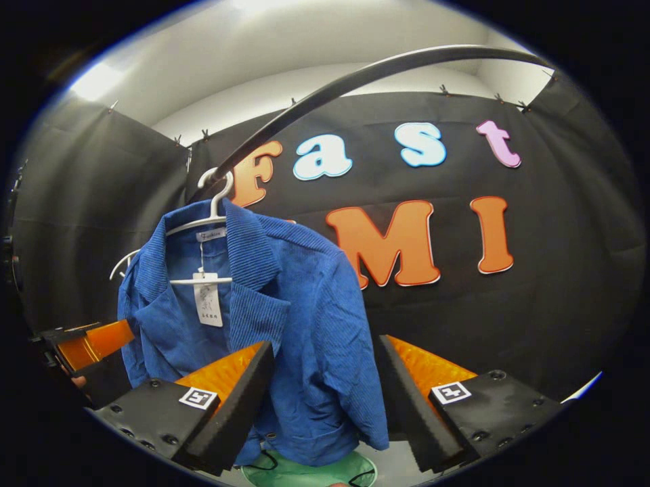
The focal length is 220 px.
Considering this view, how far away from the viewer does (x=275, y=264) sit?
10.49 inches

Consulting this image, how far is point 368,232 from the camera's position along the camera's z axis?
736mm

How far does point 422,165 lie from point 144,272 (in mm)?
855

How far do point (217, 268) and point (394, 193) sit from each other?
62.7 centimetres

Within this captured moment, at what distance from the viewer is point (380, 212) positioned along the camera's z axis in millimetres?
728

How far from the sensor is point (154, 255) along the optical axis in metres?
0.24

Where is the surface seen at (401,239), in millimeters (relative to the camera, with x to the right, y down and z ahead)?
(256, -18, 704)

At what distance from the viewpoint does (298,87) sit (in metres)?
1.10

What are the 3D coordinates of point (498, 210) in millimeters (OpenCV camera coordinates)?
(637, -144, 606)

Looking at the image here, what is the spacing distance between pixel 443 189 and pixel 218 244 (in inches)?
28.26

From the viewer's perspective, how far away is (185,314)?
0.944 feet

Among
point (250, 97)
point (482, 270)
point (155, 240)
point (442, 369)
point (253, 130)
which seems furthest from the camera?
point (250, 97)

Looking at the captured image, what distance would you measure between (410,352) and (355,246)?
638mm

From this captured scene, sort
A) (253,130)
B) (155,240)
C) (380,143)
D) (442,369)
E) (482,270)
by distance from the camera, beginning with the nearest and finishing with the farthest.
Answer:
(442,369)
(155,240)
(482,270)
(380,143)
(253,130)

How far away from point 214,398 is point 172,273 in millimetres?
313

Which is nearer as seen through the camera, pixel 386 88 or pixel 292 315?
pixel 292 315

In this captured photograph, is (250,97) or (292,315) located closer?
(292,315)

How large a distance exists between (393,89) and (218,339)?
124.8cm

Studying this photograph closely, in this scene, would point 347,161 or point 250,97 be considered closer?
point 347,161

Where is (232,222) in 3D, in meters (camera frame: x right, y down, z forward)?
(-0.121, -0.032, 0.269)

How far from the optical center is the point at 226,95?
1262mm

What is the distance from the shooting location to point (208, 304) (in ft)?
0.97

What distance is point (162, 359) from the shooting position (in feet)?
0.70
